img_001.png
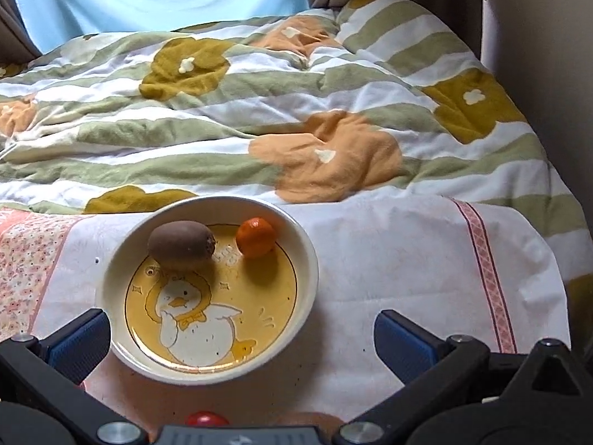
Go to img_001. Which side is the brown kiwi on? Left
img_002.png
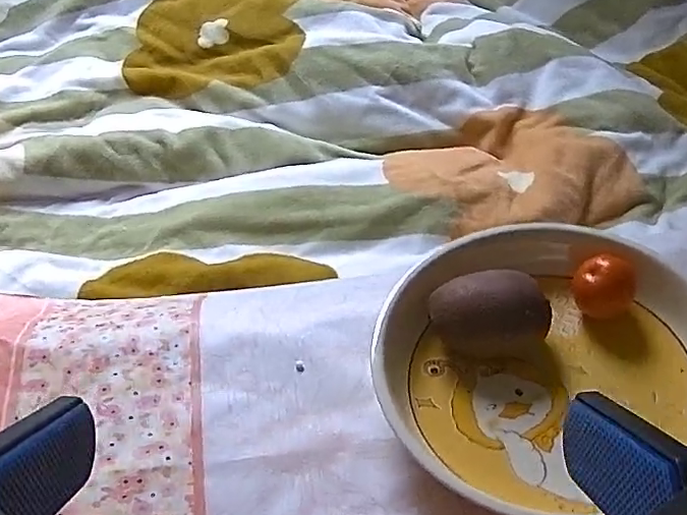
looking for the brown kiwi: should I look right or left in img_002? Right
